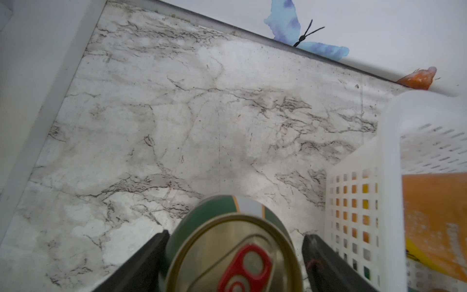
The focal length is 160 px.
is there a gold-topped can here
Write 1 for yes and 0 for no.
1

